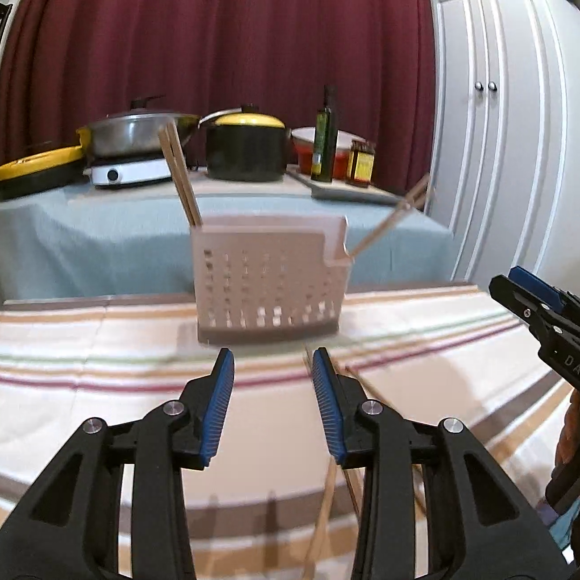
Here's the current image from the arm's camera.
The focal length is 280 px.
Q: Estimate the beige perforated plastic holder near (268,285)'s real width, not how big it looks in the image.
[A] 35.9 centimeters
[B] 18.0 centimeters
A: B
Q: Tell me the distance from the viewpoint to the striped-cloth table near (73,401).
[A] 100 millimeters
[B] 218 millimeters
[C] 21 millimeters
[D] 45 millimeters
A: B
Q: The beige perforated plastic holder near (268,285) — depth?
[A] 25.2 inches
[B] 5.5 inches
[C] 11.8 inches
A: C
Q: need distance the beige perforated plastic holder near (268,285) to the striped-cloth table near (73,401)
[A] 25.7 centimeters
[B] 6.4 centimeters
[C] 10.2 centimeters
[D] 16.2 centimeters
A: A
